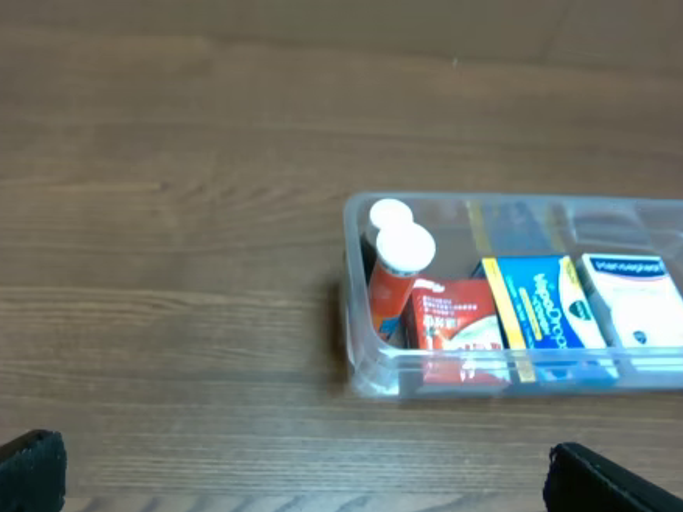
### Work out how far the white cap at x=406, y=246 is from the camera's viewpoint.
About 11.6 inches from the camera.

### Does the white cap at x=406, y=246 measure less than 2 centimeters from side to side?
No.

